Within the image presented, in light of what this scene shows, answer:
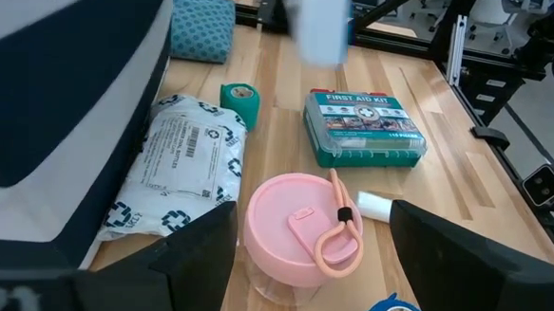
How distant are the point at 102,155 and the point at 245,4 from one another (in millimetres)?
675

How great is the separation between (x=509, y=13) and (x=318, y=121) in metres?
4.350

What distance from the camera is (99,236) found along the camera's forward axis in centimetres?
25.6

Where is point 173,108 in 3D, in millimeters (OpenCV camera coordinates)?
(-117, -53, 355)

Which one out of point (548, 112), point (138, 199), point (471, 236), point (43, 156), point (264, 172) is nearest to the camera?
point (471, 236)

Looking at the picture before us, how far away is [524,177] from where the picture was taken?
1.426 ft

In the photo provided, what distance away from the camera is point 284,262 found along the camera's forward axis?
0.208 meters

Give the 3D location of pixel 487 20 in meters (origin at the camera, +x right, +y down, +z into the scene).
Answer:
(2.474, -1.596, 3.520)

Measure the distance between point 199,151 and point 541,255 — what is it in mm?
415

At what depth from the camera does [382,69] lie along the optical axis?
0.644 meters

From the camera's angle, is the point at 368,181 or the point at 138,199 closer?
the point at 138,199

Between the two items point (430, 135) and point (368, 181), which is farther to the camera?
point (430, 135)

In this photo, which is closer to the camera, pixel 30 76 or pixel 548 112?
pixel 30 76

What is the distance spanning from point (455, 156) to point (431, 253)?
45.2 centimetres

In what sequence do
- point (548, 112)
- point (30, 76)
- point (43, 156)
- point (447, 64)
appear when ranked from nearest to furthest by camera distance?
point (30, 76) < point (43, 156) < point (447, 64) < point (548, 112)

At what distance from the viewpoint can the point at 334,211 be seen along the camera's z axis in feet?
0.806

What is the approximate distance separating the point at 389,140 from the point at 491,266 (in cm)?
35.0

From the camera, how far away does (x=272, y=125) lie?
0.452 meters

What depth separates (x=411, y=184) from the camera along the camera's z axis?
405 mm

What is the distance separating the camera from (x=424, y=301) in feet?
0.272

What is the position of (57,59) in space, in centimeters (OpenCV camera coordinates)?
(-10.0, -4.4, 14.4)

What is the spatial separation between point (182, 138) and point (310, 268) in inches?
7.67

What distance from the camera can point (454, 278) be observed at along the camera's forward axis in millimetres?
70
